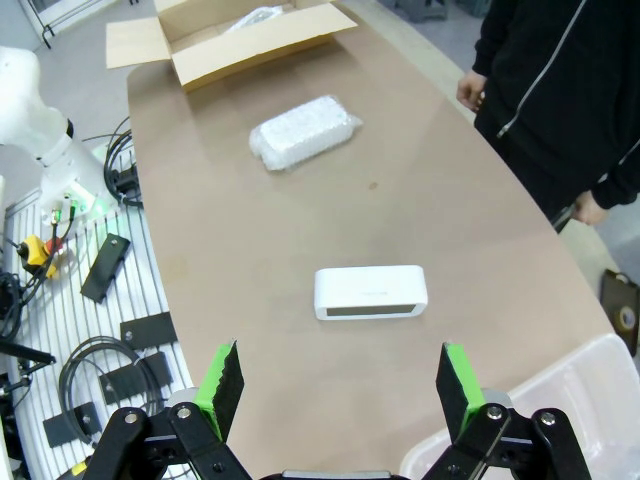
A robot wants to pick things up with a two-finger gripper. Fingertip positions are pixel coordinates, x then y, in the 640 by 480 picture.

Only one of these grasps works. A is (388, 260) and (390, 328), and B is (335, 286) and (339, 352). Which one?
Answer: A

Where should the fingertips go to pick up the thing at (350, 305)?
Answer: [[347, 264], [352, 327]]

